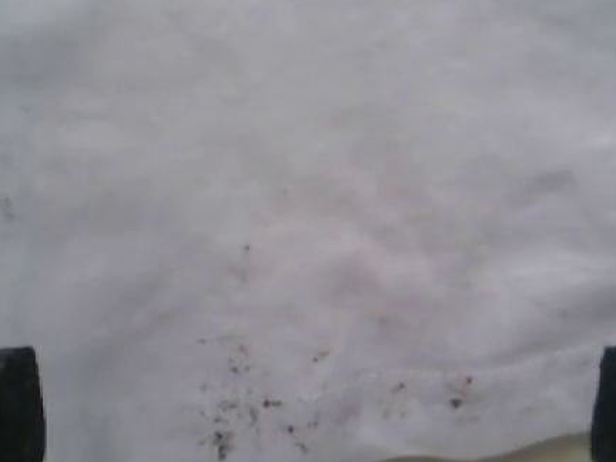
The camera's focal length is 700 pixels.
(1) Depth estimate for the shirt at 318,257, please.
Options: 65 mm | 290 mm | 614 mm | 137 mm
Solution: 137 mm
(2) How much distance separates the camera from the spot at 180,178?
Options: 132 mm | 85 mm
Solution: 132 mm
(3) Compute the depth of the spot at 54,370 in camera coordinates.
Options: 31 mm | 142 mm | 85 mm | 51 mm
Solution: 142 mm
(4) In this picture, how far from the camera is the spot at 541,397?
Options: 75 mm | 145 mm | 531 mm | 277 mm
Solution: 145 mm
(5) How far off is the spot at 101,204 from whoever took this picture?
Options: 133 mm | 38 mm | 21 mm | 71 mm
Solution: 133 mm
